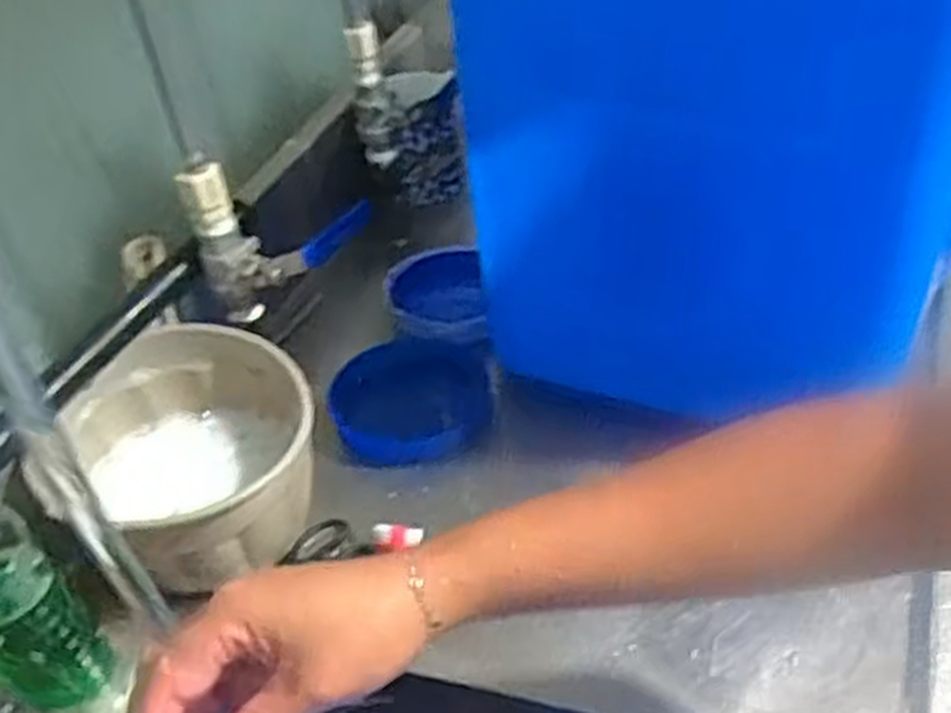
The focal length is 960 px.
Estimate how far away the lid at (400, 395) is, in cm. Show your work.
Endpoints: (326, 403), (493, 403)
Physical size ≈ 13.0 cm
Size in the image = 493 - 326 = 167 px
Depth = focal length × physical size / size in the image = 960 × 13.0 / 167 = 74.7 cm
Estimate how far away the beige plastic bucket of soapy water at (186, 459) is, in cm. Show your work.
Endpoints: (151, 327), (265, 566)
Physical size ≈ 17.6 cm
Size in the image = √((265 - 151)² + (566 - 327)²) = 265 px
Depth = focal length × physical size / size in the image = 960 × 17.6 / 265 = 63.8 cm
